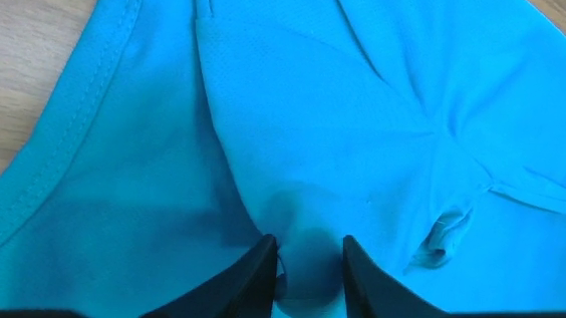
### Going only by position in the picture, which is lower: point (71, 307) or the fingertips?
point (71, 307)

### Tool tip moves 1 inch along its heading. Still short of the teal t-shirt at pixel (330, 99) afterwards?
yes

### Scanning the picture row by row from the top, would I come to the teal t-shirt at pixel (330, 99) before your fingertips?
yes

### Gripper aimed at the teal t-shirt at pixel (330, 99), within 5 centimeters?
yes

